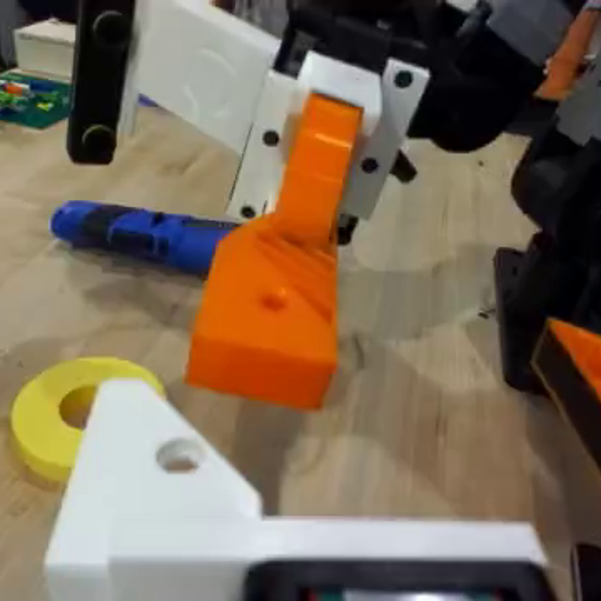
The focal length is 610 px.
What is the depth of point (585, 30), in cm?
164.5
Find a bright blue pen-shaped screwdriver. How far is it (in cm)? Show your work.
Pixel: (137, 231)
Endpoints: (138, 259), (145, 210)
Span in the image = sqrt((145 - 138)^2 + (259 - 210)^2) = 49 px
Real span: about 4.1 cm
Depth = focal length * real span / span in the image = 610 * 4.1 / 49 = 51.0 cm
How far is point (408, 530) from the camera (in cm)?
9.8
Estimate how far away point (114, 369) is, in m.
0.383
